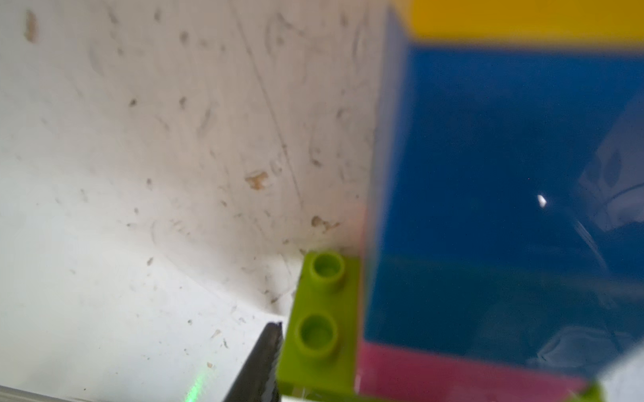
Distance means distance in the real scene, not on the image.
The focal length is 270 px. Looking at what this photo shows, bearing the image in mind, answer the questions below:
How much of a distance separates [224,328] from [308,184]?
8.8cm

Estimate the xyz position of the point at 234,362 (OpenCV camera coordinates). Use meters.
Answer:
(-0.045, 0.078, 0.140)

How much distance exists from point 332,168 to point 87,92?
0.059 meters

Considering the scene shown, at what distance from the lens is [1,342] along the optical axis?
185 millimetres

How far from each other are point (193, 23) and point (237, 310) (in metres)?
0.094

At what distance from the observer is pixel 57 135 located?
6.8 cm

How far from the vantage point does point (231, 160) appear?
0.212 ft

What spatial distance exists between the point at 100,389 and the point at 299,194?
0.270 meters

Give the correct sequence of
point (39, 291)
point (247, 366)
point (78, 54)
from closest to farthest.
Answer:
point (78, 54)
point (247, 366)
point (39, 291)

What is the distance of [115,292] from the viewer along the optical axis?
0.377ft

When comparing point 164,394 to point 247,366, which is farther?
point 164,394

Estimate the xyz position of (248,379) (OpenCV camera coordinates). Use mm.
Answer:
(-19, 42, 69)

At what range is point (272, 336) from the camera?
0.087 metres

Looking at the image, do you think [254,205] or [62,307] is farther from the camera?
[62,307]

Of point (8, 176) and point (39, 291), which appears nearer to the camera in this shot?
point (8, 176)

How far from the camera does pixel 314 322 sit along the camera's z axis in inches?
2.53

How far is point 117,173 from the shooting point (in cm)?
7.3

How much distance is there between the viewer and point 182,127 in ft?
0.200

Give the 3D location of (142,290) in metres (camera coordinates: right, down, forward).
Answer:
(-0.075, 0.035, 0.110)

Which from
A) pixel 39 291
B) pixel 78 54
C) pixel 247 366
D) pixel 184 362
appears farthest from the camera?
pixel 184 362

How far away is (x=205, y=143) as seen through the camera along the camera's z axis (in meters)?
0.063

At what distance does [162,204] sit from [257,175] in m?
0.034

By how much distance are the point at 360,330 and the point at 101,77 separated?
76 millimetres
